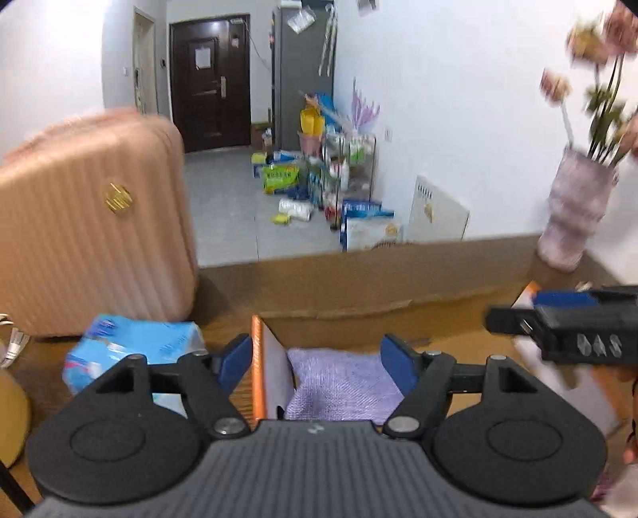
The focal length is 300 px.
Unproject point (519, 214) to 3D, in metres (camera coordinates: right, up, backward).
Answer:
(0.664, 0.170, -0.808)

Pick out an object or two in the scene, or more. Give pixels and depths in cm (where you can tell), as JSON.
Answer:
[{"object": "vase", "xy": [574, 215]}, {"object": "blue tissue pack", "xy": [132, 342], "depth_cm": 23.3}]

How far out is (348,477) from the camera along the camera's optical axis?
44mm

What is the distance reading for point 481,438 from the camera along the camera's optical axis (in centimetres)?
4.9

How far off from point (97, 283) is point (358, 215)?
1572 mm

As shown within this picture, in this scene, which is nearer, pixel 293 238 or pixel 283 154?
pixel 293 238

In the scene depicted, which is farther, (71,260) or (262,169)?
(262,169)

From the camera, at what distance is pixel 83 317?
27.2 cm

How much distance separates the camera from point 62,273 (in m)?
0.234

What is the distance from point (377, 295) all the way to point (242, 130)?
169.61 inches

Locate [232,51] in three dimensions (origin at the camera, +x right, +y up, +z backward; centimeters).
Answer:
(-119.5, 301.6, -328.0)

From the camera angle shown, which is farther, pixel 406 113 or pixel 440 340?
pixel 406 113

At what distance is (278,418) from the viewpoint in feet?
0.665

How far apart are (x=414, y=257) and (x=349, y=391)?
0.987 ft

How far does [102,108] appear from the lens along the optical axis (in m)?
1.628

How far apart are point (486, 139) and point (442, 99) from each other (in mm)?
335

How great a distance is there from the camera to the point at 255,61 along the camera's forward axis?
345.0cm

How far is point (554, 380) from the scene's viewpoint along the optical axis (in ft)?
0.757
